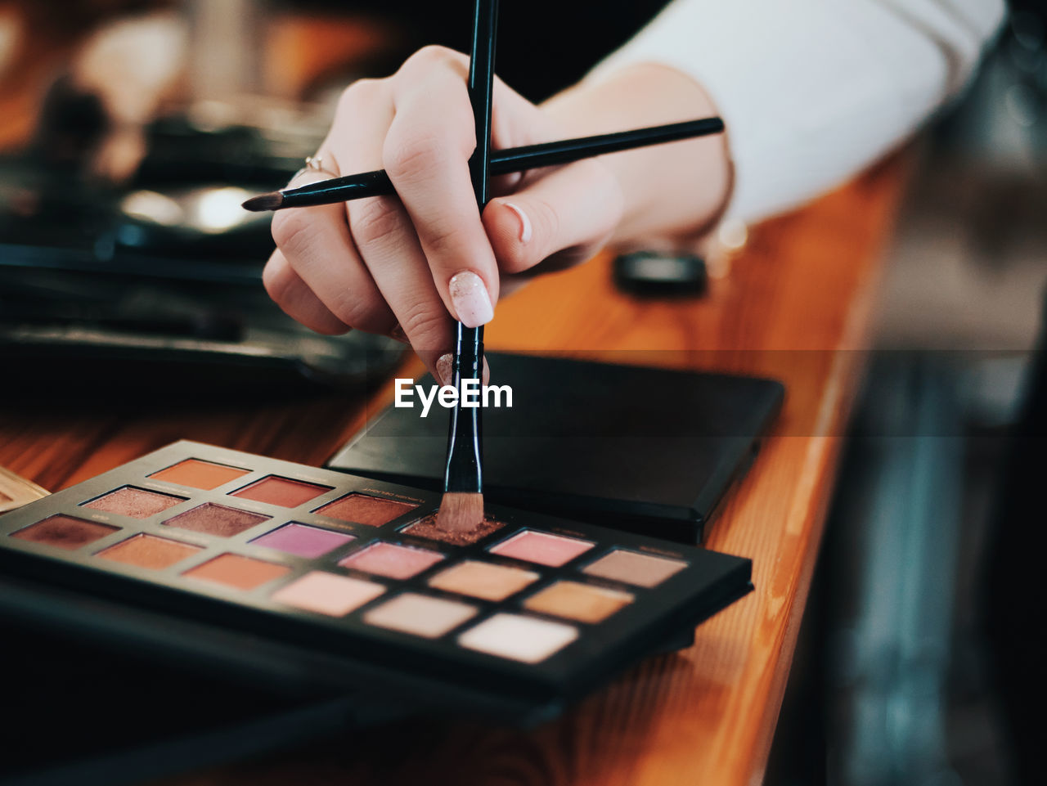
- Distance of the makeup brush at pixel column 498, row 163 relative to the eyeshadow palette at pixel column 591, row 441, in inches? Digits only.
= 3.9
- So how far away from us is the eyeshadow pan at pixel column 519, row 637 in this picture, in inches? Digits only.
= 14.1
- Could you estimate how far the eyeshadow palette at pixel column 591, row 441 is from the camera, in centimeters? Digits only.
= 49.2
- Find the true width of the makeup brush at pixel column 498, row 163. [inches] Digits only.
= 0.3
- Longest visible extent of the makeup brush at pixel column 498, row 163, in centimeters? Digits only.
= 15.2
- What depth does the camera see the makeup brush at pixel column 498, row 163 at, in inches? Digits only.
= 18.1
